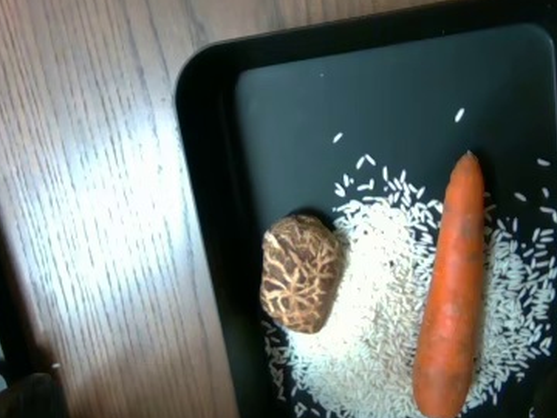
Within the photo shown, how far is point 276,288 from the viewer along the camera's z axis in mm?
258

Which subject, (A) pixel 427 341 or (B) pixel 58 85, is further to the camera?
(B) pixel 58 85

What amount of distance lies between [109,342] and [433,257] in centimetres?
20.4

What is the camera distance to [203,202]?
0.813ft

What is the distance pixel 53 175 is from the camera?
296 mm

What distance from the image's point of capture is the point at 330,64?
0.820 ft

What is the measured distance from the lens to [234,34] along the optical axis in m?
0.26

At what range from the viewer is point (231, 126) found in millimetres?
267

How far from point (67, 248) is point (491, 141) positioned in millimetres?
246

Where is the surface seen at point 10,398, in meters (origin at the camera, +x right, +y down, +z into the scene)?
(-0.042, 0.030, 0.080)

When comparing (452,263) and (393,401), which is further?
(393,401)

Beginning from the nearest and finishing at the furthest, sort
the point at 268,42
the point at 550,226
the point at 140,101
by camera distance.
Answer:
the point at 268,42 → the point at 550,226 → the point at 140,101

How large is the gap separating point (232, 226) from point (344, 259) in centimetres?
6.2

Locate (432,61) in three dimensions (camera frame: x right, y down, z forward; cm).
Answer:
(7.4, -7.1, 24.0)

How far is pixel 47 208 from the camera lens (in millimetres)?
302

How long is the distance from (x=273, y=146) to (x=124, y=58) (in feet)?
0.30

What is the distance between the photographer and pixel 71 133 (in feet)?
0.95

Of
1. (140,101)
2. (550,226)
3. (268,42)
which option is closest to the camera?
(268,42)

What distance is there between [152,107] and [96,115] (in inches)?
1.31

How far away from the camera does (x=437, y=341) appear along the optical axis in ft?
0.81

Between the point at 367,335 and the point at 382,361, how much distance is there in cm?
1.8

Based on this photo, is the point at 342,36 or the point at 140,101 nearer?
the point at 342,36

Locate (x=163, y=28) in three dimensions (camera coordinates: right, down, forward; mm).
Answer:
(-60, -94, 266)
